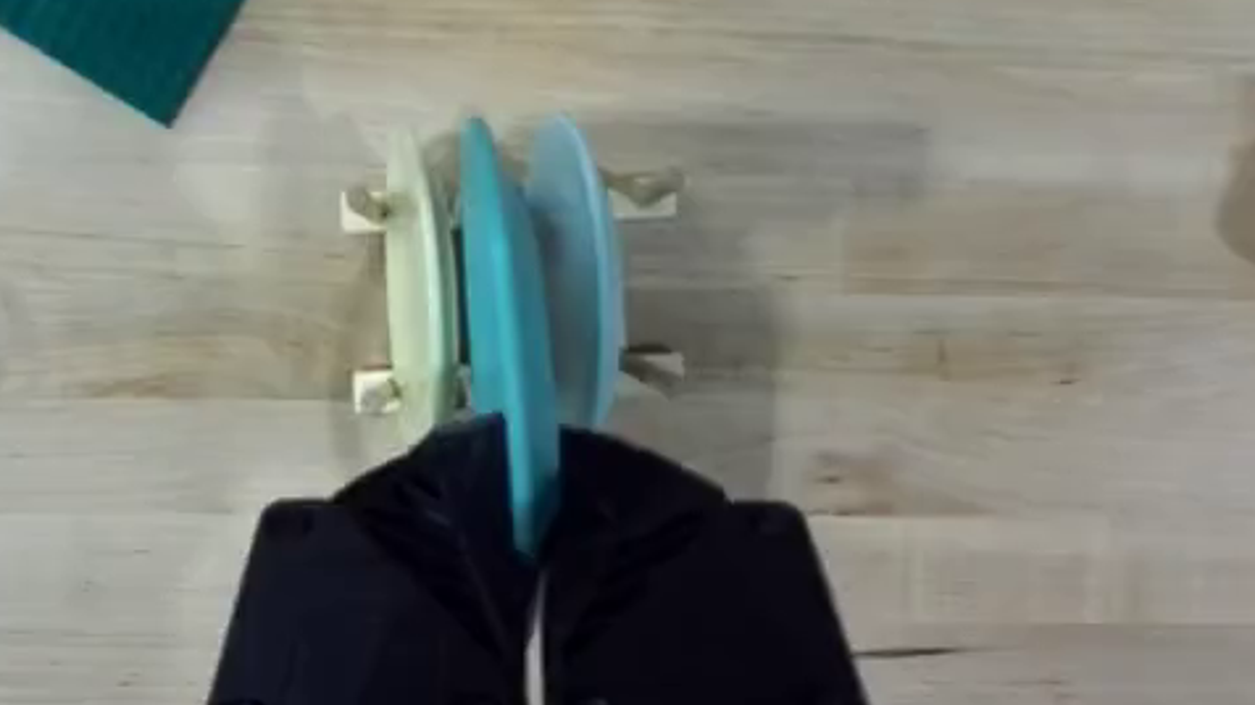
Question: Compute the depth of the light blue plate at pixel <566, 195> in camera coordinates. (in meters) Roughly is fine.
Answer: By my estimate, the light blue plate at pixel <566, 195> is 0.27 meters from the camera.

